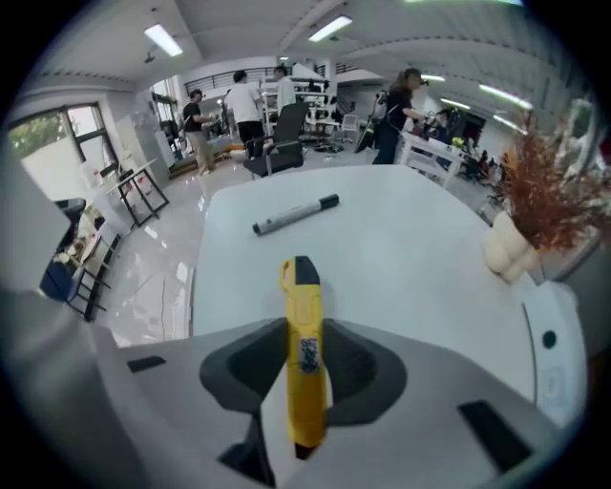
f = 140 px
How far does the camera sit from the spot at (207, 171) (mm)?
Measured from the camera, the spot at (207, 171) is 2469 mm away.
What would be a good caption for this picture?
A gripper holds a yellow cutter over a white table in a busy workspace.
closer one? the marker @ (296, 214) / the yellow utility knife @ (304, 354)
Measured from the camera, the closer of the marker @ (296, 214) and the yellow utility knife @ (304, 354) is the yellow utility knife.
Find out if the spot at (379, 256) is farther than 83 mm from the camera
yep
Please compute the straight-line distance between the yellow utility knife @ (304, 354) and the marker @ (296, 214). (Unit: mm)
The yellow utility knife @ (304, 354) and the marker @ (296, 214) sit about 168 mm from each other.
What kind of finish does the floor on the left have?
Shiny and reflective
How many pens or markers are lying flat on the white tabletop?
One
